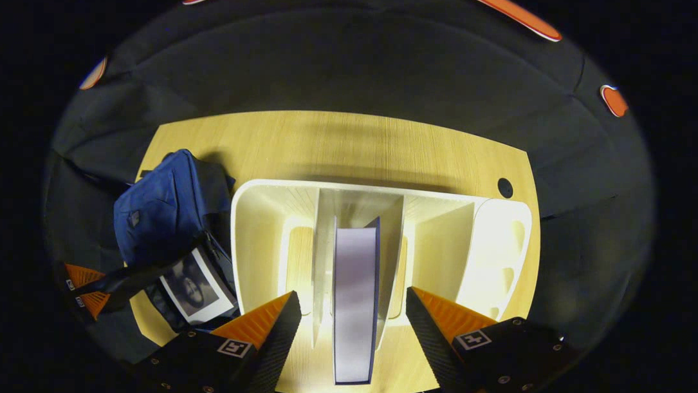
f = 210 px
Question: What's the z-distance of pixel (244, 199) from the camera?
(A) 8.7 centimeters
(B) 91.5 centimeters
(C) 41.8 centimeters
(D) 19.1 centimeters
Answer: (D)

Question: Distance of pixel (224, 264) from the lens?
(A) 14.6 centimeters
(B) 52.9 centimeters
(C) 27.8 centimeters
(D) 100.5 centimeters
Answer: (C)

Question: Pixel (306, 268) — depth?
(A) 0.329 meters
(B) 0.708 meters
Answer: (A)

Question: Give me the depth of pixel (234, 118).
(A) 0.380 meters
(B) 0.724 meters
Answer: (A)

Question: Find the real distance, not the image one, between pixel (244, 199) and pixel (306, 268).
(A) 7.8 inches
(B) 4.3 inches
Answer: (A)

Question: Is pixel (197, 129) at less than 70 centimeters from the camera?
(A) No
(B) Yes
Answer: (B)

